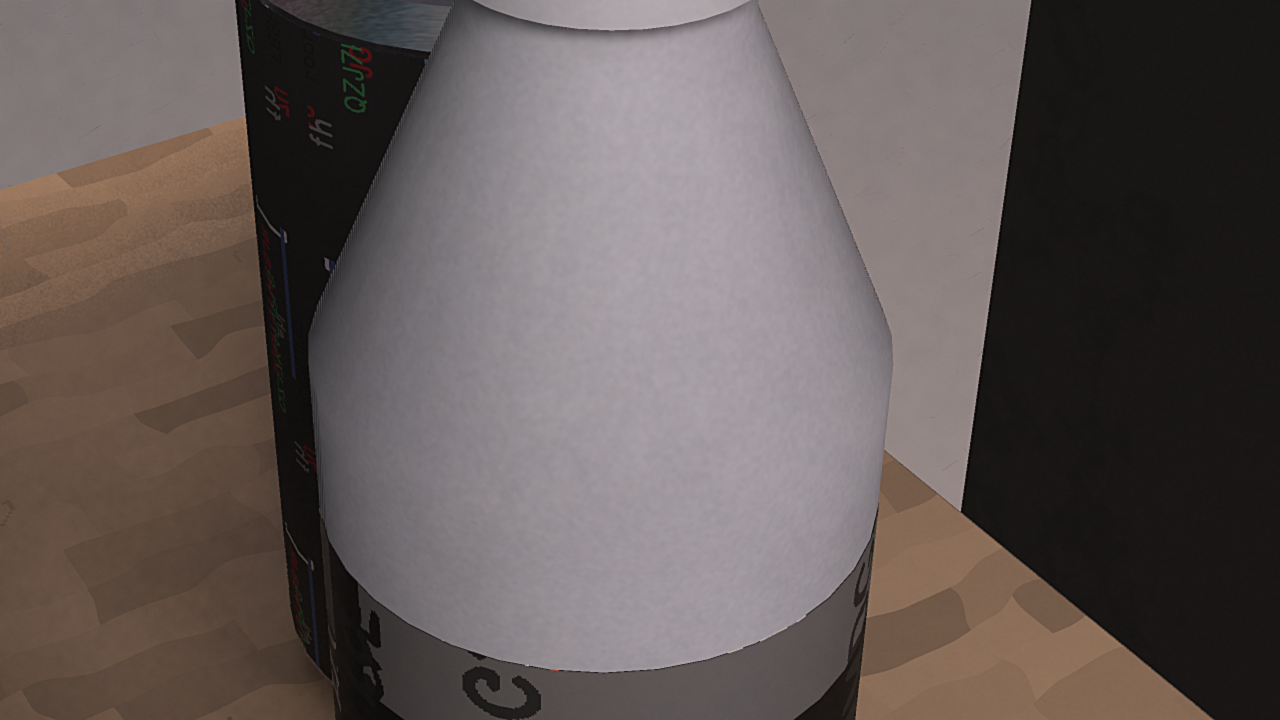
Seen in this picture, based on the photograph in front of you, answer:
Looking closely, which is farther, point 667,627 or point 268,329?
point 268,329

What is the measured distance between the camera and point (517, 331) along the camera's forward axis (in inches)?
7.57

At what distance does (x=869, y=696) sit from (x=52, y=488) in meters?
0.14

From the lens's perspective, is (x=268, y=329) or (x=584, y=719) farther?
(x=268, y=329)

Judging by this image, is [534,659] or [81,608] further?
[81,608]

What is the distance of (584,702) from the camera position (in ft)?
0.68

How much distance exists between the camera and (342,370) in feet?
0.67

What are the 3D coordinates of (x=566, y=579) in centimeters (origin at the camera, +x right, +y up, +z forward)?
(-0.6, -1.9, 19.9)

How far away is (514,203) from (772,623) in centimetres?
4.7

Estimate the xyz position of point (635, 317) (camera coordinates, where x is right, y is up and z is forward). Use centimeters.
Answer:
(0.0, 0.4, 19.1)

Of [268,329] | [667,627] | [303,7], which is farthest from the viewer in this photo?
[268,329]

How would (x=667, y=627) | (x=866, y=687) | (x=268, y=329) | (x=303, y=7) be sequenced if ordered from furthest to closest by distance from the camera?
(x=866, y=687)
(x=268, y=329)
(x=303, y=7)
(x=667, y=627)

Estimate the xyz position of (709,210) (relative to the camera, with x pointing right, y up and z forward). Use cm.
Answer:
(0.6, 1.2, 19.1)

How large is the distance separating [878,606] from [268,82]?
13.9cm

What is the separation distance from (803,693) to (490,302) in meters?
0.05

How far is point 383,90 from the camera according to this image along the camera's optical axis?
27.5 centimetres

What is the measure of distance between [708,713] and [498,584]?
2.5cm

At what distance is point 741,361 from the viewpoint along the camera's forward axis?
195 millimetres

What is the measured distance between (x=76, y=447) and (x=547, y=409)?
0.731ft

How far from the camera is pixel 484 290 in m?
0.19

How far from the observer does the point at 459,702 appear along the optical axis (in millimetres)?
212

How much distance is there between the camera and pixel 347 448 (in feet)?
0.67

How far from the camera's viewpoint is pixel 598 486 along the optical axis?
194 millimetres
